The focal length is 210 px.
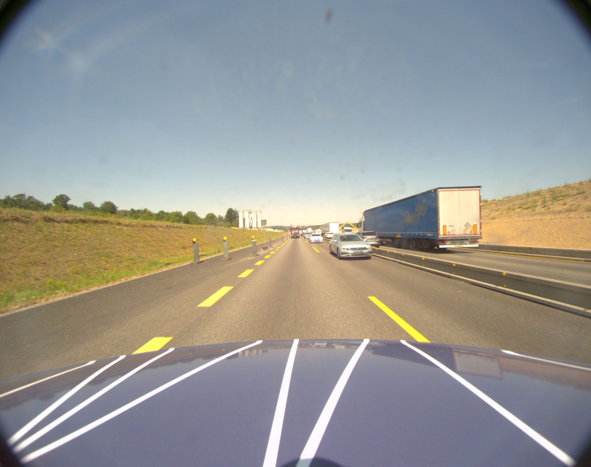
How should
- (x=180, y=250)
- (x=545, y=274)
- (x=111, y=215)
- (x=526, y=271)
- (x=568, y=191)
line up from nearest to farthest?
(x=545, y=274), (x=526, y=271), (x=111, y=215), (x=180, y=250), (x=568, y=191)

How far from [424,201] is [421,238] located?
8.05 feet

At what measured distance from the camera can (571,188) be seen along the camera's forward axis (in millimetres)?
39889

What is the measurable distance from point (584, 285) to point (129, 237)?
73.5 feet

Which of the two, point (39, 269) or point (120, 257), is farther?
point (120, 257)

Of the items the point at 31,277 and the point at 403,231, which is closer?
the point at 31,277

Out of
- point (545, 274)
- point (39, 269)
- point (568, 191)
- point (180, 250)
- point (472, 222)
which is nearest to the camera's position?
point (545, 274)

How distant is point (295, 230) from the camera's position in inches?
2358

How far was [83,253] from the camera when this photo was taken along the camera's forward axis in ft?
35.4

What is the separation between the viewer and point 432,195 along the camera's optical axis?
12725 millimetres

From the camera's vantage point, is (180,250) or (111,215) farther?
(180,250)

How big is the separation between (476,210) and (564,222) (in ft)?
111

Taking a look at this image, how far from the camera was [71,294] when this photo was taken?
22.1 feet

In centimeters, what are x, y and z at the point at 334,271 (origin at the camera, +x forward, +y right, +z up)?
(868, 159, -150)

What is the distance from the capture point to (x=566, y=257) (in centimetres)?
908

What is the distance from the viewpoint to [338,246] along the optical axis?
12.7m

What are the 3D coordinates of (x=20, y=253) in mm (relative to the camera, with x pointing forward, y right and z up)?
(8609, -11458, -717)

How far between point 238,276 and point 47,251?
30.0 feet

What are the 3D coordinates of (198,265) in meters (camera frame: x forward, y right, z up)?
(11.88, -5.65, -1.68)

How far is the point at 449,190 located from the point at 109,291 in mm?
16283

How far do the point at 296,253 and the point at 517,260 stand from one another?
42.3 ft

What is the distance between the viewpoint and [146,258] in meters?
13.7

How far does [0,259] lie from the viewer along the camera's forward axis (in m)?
7.86
